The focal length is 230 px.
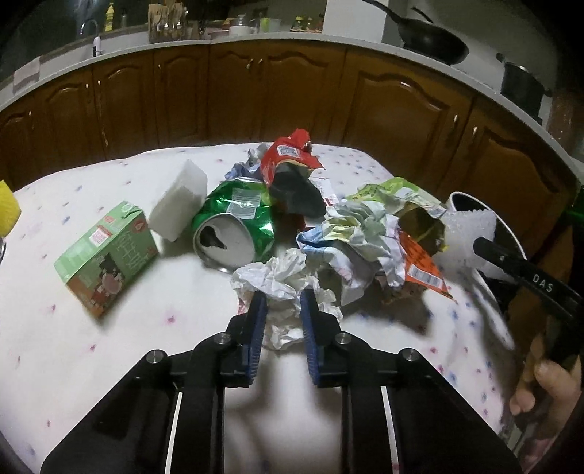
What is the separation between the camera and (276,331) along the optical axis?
0.414 feet

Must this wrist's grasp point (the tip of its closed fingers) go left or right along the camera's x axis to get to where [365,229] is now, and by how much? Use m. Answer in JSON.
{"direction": "right", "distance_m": 0.052}

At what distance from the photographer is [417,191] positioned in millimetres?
199

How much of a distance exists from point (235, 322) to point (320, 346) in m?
0.04

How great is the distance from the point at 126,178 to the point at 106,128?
3.456 feet

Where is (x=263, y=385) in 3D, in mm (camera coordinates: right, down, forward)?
(-11, 90, 118)

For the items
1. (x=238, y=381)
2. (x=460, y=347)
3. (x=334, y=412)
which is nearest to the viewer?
(x=238, y=381)

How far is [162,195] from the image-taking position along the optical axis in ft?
0.51

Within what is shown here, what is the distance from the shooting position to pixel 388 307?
6.63 inches

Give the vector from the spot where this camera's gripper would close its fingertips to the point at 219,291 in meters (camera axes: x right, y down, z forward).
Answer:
(-0.047, 0.004, 0.034)

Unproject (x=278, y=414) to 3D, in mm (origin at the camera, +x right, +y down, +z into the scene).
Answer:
(-2, 104, 105)

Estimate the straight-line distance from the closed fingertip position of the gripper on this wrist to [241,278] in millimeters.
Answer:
27

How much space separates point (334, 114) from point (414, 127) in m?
0.31

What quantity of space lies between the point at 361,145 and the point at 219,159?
0.61 meters

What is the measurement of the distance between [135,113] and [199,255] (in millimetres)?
1264

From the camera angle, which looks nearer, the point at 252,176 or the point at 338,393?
the point at 338,393

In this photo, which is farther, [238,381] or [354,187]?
[354,187]

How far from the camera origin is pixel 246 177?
0.21 metres

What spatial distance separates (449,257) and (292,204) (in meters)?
0.18

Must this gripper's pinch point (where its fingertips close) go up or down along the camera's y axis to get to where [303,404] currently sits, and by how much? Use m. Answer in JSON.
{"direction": "down", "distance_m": 0.066}

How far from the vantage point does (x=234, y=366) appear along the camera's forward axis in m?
0.07

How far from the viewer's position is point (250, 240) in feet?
0.52

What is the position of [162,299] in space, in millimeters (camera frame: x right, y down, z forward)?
(-90, 45, 150)

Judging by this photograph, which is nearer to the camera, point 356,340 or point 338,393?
point 356,340

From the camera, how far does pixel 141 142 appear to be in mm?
1040

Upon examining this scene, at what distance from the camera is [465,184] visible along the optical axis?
1.694 feet

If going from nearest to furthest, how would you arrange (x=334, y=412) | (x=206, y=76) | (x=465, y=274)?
(x=334, y=412) → (x=465, y=274) → (x=206, y=76)
